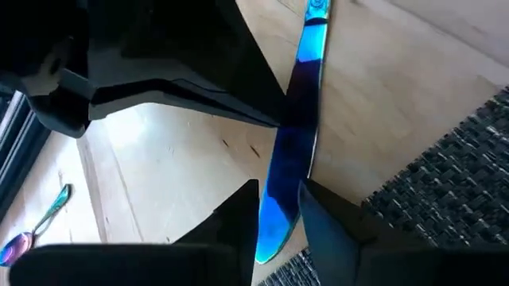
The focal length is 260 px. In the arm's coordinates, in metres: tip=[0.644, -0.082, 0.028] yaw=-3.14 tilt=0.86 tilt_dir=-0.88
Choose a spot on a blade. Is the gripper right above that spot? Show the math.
Blade: pixel (296, 137)
Where the gripper would land: (282, 191)
Gap right in the image ≈ 0.007 m
Gap up in the image ≈ 0.023 m
Image right, in the arm's axes = (cos(yaw), sin(yaw)) = (cos(-3.14), sin(-3.14)) = (-1.000, -0.002)
Image up, in the arm's axes = (-sin(yaw), cos(yaw)) = (0.002, -1.000)
Move = gap right * image right + gap up * image up = 0.007 * (-1.000, -0.002) + 0.023 * (0.002, -1.000) = (-0.007, -0.023) m
Target = tip + move = (0.644, -0.082) + (-0.007, -0.023) = (0.637, -0.105) m
Distance to move = sqrt((-0.007)^2 + (-0.023)^2) = 0.024 m
Lined up (within 0.02 m)? 0.024 >= 0.02, so no
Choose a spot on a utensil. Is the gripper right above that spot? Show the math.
Utensil: pixel (20, 245)
Where the gripper would land: (282, 191)
Gap right in the image ≈ -0.343 m
Gap up in the image ≈ -0.040 m
Image right, in the arm's axes = (cos(yaw), sin(yaw)) = (cos(-3.14), sin(-3.14)) = (-1.000, -0.002)
Image up, in the arm's axes = (-sin(yaw), cos(yaw)) = (0.002, -1.000)
Move = gap right * image right + gap up * image up = -0.343 * (-1.000, -0.002) + (-0.040) * (0.002, -1.000) = (0.343, 0.041) m
Target = tip + move = (0.644, -0.082) + (0.343, 0.041) = (0.987, -0.041) m
Distance to move = sqrt(0.343^2 + 0.041^2) = 0.345 m
Lined up (within 0.02 m)? 0.345 >= 0.02, so no
